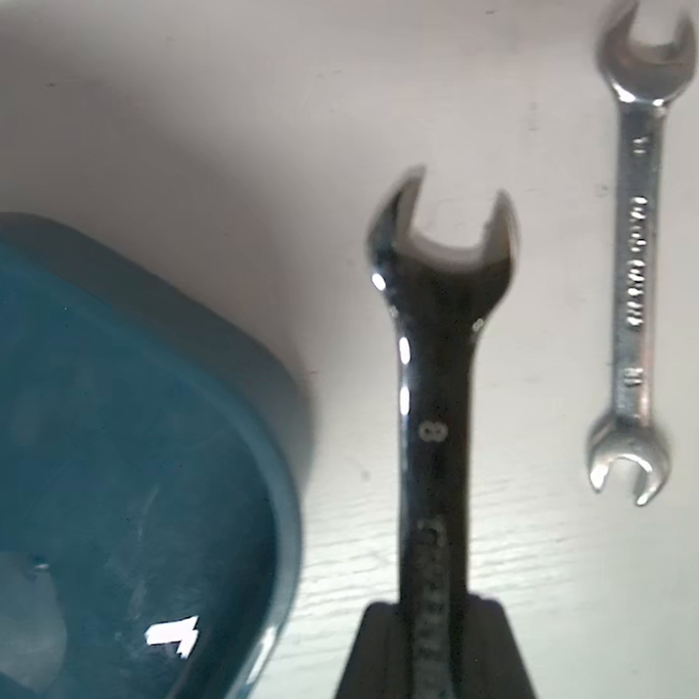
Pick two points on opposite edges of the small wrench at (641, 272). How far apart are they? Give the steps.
Real size ≈ 14.2 cm
Opposite edges: (636, 504), (646, 46)
Size in the image = √((646 - 636)² + (504 - 46)²) = 458 px
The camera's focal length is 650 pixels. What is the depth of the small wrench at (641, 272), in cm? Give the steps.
Depth = focal length · real size / size in the image = 650 · 14.2 / 458 = 20.2 cm
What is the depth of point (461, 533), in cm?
9.2
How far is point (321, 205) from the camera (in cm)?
21.8
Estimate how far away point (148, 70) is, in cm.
21.6
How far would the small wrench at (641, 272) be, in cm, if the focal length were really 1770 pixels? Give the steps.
Depth = focal length · real size / size in the image = 1770 · 14.2 / 458 = 54.9 cm
